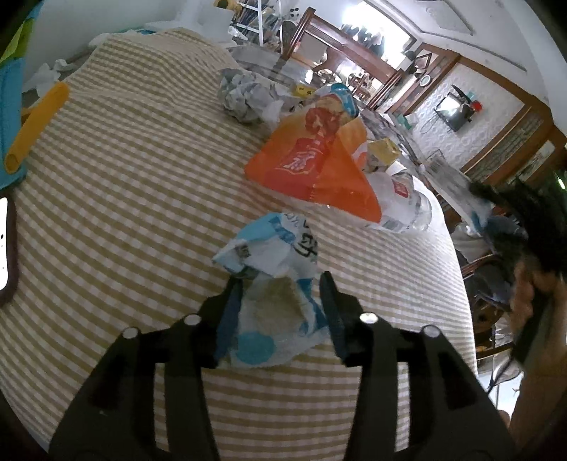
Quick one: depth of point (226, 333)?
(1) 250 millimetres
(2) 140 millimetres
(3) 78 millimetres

3

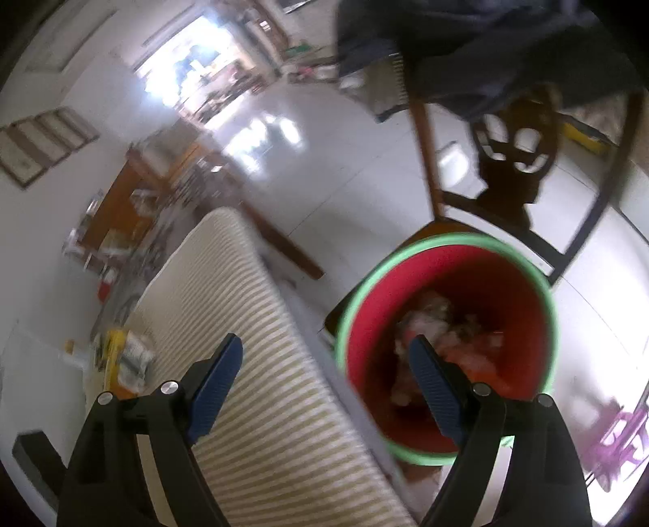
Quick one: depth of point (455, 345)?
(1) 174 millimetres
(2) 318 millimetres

2

